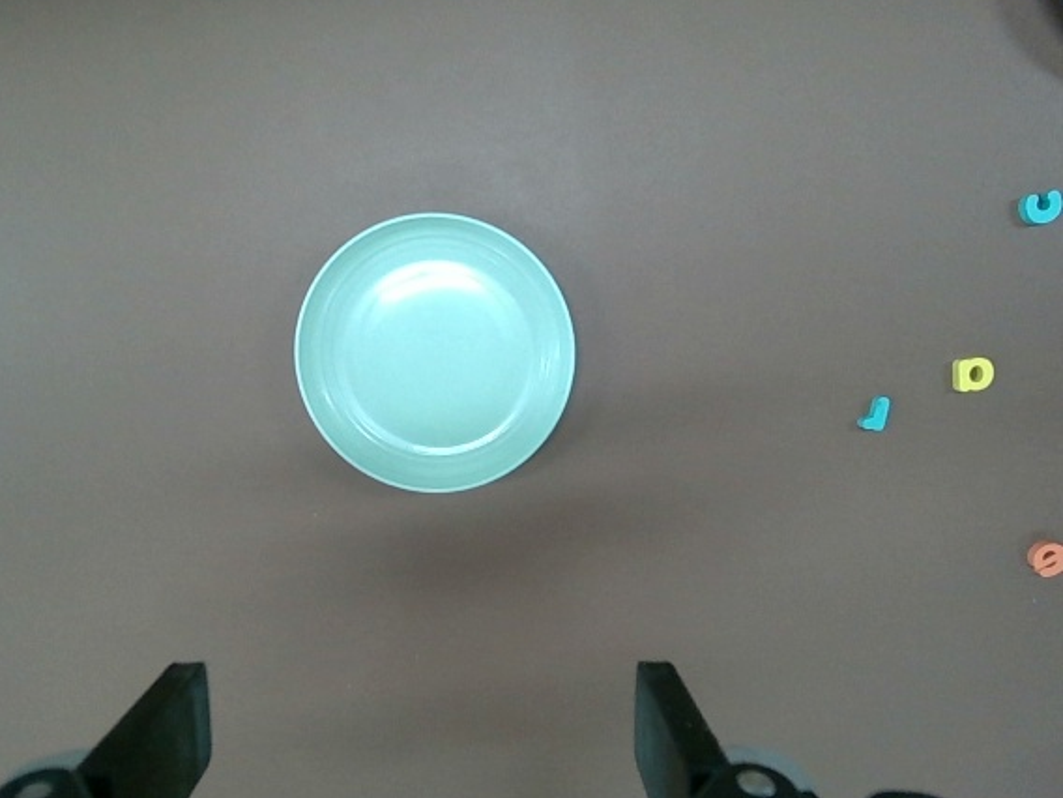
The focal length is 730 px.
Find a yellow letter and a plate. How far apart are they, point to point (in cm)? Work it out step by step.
Yellow letter: pixel (974, 375), depth ≈ 53.1 cm
Plate: pixel (433, 339), depth ≈ 52.5 cm
Offset across the image ≈ 40.0 cm
Depth offset = 53.1 - 52.5 = 0.6 cm
Total distance = √(offset across the image² + depth offset²) = √(40.0² + 0.6²) = 40.0 cm
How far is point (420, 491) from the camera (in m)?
0.55
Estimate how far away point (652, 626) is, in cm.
56.4
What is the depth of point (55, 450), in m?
0.55
